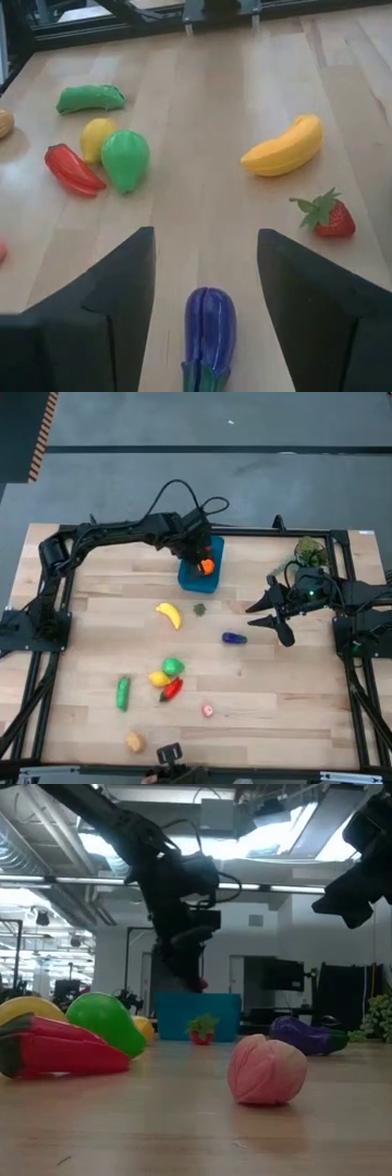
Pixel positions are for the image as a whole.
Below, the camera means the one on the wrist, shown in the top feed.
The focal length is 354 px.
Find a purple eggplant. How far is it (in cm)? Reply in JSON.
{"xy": [208, 326], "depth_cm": 22.2}
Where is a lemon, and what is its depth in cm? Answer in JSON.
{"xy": [96, 138], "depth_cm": 37.5}
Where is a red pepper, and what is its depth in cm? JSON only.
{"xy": [73, 170], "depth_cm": 37.0}
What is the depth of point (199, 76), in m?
0.493
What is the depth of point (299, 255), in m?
0.088
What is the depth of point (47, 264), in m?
0.316
